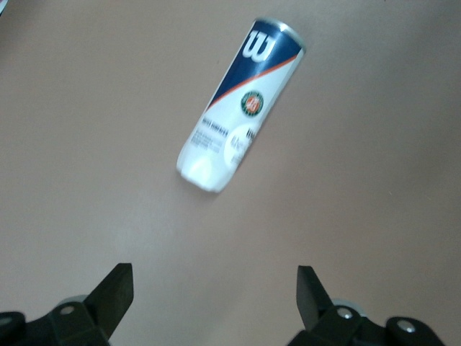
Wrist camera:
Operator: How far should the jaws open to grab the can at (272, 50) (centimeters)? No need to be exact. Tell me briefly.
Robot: Something like 7 centimeters.
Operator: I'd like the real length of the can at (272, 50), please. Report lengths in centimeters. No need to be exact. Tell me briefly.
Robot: I'd say 21 centimeters.
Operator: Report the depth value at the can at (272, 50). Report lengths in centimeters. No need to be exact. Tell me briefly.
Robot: Depth: 32 centimeters.
